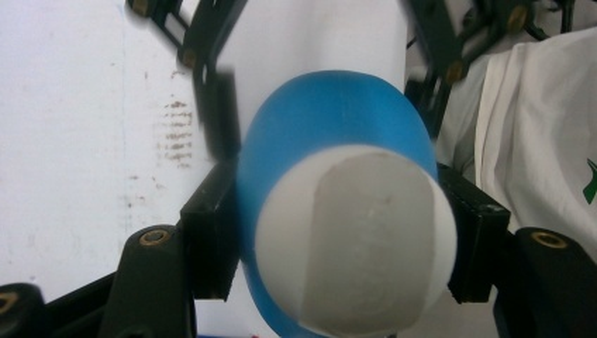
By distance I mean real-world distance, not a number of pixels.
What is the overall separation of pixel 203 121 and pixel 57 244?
1.185 ft

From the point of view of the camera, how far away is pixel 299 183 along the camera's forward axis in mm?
64

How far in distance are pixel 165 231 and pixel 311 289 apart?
39 mm

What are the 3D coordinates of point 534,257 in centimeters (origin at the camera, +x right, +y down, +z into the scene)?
(5.0, 1.9, 6.5)

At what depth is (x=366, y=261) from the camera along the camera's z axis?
63 mm

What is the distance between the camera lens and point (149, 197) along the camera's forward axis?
1.110 ft

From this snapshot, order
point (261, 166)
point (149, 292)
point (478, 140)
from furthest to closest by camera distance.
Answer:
1. point (478, 140)
2. point (261, 166)
3. point (149, 292)

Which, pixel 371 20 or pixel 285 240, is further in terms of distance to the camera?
pixel 371 20

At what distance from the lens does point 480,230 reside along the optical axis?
0.242 feet

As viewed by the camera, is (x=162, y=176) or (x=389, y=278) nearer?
(x=389, y=278)

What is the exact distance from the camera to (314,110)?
0.261ft

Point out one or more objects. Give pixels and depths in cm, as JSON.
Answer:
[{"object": "white cap", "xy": [352, 238], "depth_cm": 6.3}]

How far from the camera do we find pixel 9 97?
13.34 inches

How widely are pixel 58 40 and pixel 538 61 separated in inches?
22.90

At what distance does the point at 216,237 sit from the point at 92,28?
0.37 m

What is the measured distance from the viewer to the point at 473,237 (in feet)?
0.25

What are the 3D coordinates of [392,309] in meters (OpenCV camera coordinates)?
(0.020, 0.030, 0.065)

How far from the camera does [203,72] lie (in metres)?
0.10
